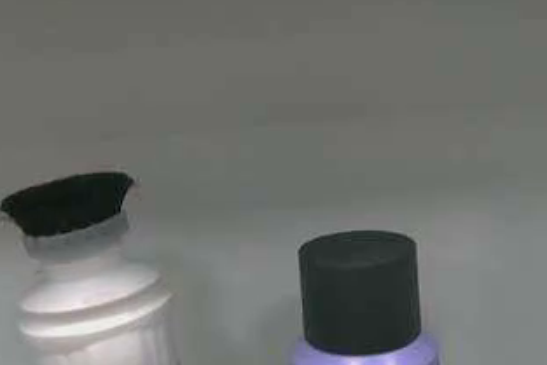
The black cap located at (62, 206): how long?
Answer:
Roughly 2.8 cm at its longest.
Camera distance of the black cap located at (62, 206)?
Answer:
The depth is 14.0 cm.
